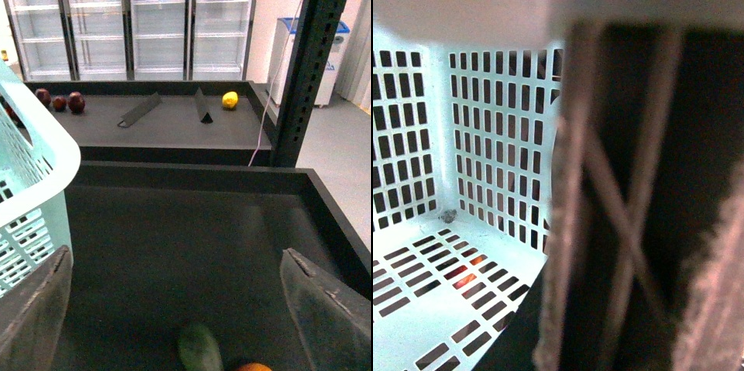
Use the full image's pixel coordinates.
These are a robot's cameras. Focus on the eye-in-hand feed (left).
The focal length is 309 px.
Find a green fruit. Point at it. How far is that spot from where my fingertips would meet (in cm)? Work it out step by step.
Where the fingertips would meet: at (174, 258), depth ≈ 10.0 cm
Green fruit: at (199, 347), depth ≈ 43.0 cm
Ahead = object depth - fingertip depth = 43.0 - 10.0 = 33.0 cm
Right of the fingertips ≈ 6.2 cm
Down from the fingertips ≈ 20.0 cm
Straight-line distance = √(ahead² + right² + down²) = √(33.0² + 6.2² + 20.0²) = 39.1 cm
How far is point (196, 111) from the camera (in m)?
1.303
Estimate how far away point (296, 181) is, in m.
0.797
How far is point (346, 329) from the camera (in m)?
0.070
